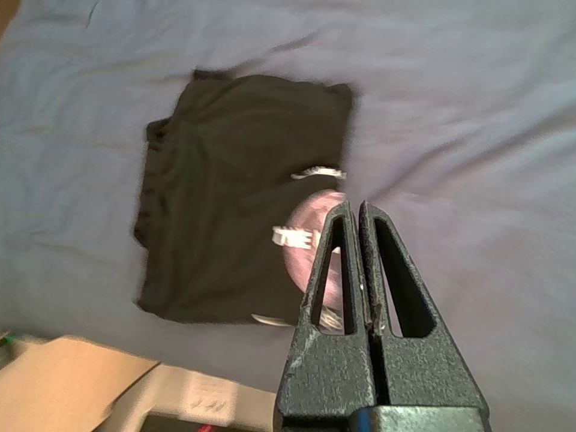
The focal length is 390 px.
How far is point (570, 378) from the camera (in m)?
0.360
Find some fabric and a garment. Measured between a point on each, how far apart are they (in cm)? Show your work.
Fabric: pixel (527, 152), depth ≈ 41.2 cm
Garment: pixel (254, 128), depth ≈ 46.7 cm
Difference across the image ≈ 30.2 cm
Depth difference = 46.7 - 41.2 = 5.5 cm
Distance = sqrt(difference across the image^2 + depth difference^2) = sqrt(30.2^2 + 5.5^2) = 30.7 cm
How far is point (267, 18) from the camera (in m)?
0.548
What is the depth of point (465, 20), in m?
0.488
